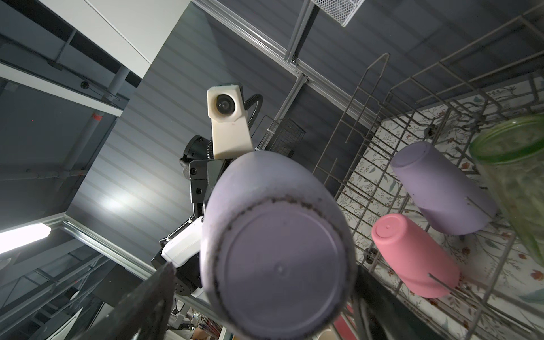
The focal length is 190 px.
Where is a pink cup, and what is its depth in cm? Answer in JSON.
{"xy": [414, 255], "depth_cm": 26.9}
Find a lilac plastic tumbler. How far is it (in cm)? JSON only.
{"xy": [437, 184], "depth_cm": 27.4}
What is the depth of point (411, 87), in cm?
59.0
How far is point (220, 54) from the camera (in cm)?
80.4
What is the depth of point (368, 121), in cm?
84.7
